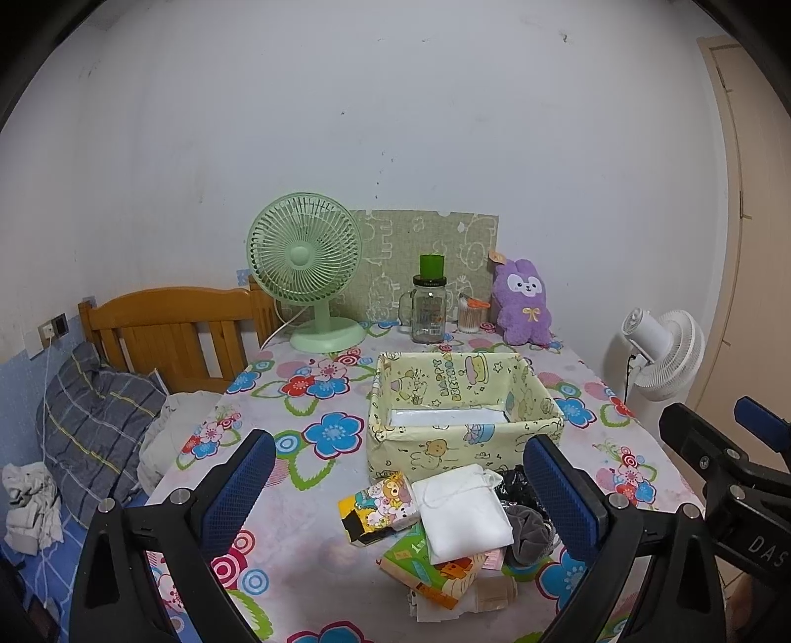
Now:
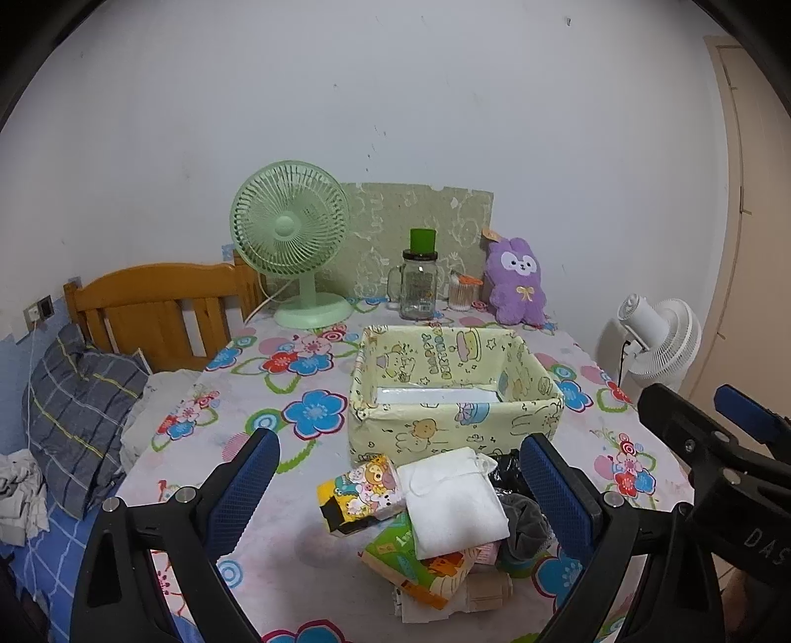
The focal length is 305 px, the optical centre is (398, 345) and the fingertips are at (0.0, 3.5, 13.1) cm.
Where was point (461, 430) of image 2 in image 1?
[470, 449]
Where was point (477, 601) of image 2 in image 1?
[484, 602]
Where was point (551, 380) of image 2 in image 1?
[552, 400]
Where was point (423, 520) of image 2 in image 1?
[436, 529]
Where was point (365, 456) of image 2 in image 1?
[382, 474]
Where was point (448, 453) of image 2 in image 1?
[458, 469]
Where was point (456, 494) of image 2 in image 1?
[465, 506]
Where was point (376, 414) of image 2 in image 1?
[393, 436]
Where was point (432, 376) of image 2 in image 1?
[443, 398]
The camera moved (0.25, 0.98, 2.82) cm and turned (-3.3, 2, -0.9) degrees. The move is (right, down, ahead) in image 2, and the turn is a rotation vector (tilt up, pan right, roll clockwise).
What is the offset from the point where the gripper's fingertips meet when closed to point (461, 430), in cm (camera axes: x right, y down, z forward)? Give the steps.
Match in image 1: (470, 449)
Lens distortion: small
With the camera's turn undone = (470, 449) rotated by (3.3, -2, 0.9) degrees = (456, 430)
Disparity in x = 456 - 461 = -5 px, too small to triangulate
Estimated depth ≈ 25.2 cm
Right of the camera ≈ 5.4 cm
Down from the camera ≈ 7.3 cm
From the fingertips = (right, down, depth) - fingertips = (5.4, 7.3, 25.2) - (0.0, 3.5, 13.1) = (5.4, 3.8, 12.1) cm
Is that point where the fingertips would close? no
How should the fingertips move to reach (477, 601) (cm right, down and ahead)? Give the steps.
Match in image 1: (484, 602)
Lens distortion: too large to triangulate
Estimated depth ≈ 16.1 cm
Right of the camera ≈ 5.8 cm
Down from the camera ≈ 19.0 cm
From the fingertips = (right, down, depth) - fingertips = (5.8, 19.0, 16.1) - (0.0, 3.5, 13.1) = (5.8, 15.5, 3.0) cm
Is that point where the fingertips would close? no
